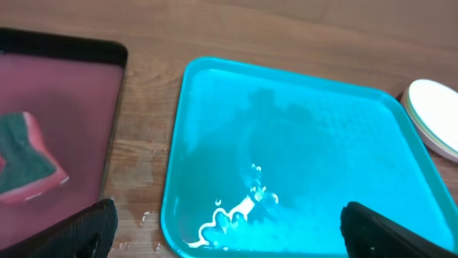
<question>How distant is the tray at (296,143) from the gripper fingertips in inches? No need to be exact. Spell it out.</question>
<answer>eleven inches</answer>
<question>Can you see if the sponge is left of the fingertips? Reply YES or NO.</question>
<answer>YES</answer>
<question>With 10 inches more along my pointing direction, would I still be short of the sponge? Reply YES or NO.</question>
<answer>NO</answer>
